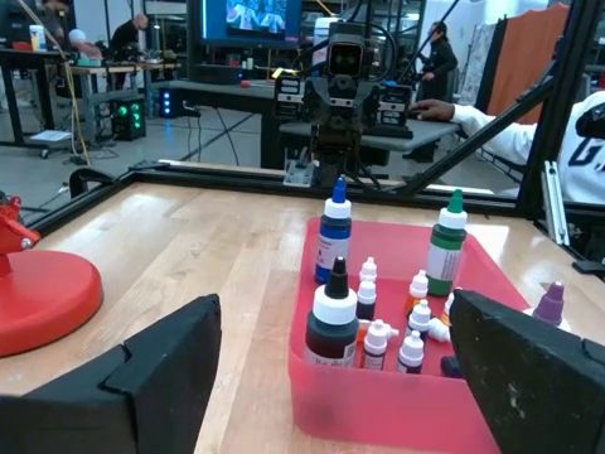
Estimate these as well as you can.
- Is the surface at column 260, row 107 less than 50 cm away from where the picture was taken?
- No
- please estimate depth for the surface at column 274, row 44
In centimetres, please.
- It's 140.2 cm away.
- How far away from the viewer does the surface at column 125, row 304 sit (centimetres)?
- It's about 39.6 cm away.
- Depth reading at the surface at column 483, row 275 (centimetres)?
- Around 41.7 cm.
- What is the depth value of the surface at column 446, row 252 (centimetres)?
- The camera is 43.3 cm from the surface at column 446, row 252.
